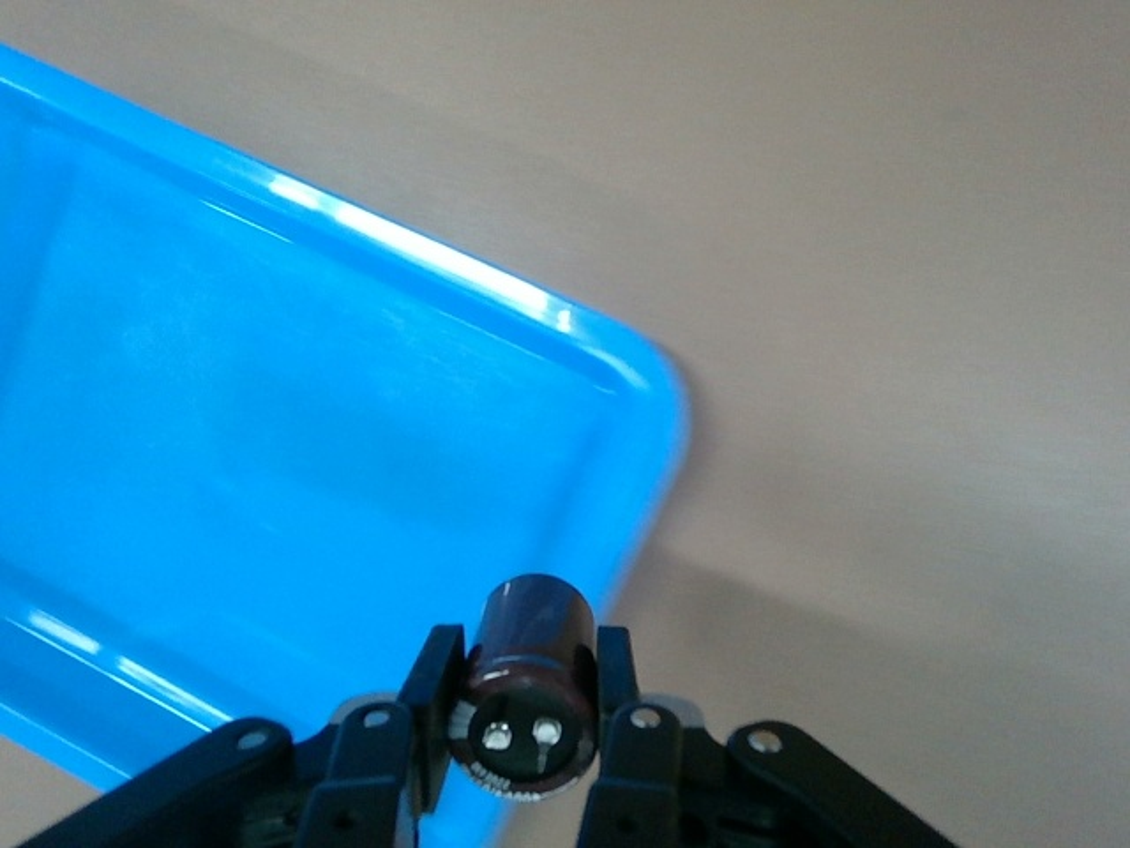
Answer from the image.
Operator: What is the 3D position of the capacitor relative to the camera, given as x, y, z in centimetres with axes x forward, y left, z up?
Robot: (12.8, 0.9, -5.3)
